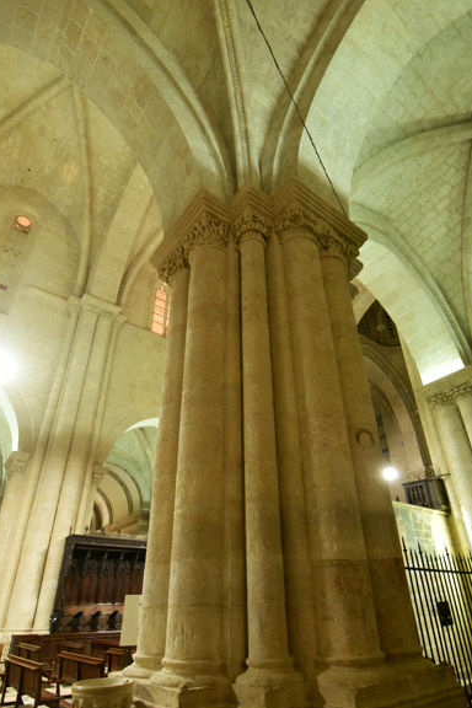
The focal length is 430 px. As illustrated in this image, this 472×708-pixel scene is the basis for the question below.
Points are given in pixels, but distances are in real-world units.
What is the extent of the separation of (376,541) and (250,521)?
1.11 meters

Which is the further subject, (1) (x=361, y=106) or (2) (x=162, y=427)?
(1) (x=361, y=106)

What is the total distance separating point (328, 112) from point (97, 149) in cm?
890

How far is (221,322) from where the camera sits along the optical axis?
4552mm

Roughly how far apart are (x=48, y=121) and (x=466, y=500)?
1464 cm

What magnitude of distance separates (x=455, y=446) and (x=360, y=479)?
7382mm

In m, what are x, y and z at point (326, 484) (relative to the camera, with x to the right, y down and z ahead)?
(0.75, 1.09, 3.51)

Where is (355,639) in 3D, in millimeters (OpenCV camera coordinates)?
(862, 2058, 2968)

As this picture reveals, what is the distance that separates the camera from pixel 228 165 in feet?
19.1

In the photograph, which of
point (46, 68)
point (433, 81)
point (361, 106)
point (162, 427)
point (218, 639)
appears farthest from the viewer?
point (46, 68)

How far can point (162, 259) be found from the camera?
5713 millimetres

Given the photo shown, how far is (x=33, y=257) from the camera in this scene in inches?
518

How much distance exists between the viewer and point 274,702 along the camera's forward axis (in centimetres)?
272

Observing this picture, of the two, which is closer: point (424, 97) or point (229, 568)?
point (229, 568)

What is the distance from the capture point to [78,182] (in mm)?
13773

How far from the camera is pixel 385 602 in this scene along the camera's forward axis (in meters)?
3.35

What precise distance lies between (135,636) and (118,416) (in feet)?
26.5

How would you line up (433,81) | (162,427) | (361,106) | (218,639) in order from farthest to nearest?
(433,81), (361,106), (162,427), (218,639)

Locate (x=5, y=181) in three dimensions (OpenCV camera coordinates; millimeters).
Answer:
(-6791, -5062, 13534)

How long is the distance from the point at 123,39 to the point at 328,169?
319cm

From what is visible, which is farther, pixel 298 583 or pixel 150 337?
pixel 150 337

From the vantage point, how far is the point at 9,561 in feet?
29.9

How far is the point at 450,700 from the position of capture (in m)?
3.07
